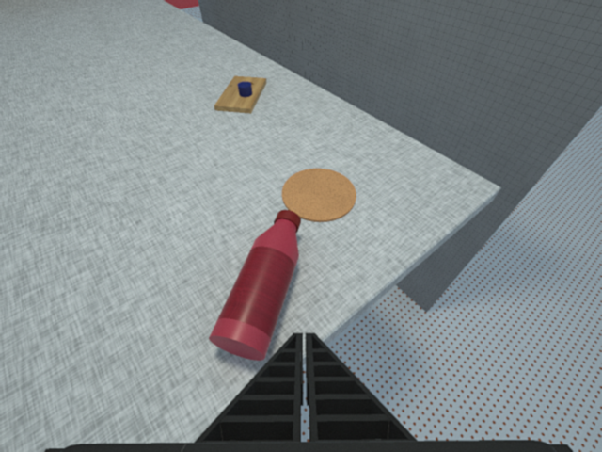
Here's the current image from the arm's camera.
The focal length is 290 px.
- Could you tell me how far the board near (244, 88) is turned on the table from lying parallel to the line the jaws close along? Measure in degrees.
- 81°
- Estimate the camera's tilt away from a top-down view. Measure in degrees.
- 39°
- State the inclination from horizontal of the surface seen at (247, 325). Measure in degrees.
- 19°
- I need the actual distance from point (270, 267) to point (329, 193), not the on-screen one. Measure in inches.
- 6.7 inches
